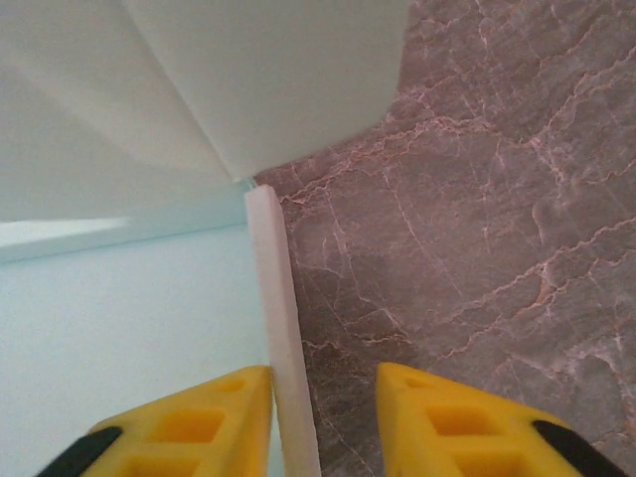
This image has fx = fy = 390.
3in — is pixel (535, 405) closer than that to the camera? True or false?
false
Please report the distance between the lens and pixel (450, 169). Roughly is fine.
Roughly 14cm.
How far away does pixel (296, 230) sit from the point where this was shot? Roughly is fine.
Roughly 14cm.
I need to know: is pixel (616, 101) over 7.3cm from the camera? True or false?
true
